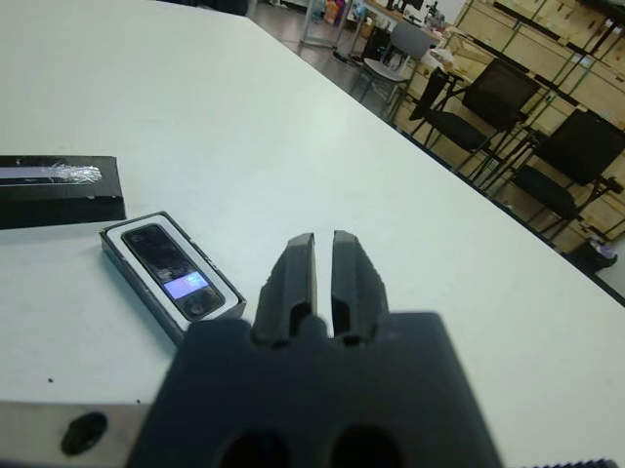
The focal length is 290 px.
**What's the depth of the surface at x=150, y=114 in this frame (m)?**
0.350m

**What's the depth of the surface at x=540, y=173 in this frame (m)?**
2.090m

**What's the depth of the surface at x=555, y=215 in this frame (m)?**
2.089m

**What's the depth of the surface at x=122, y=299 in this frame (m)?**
0.198m

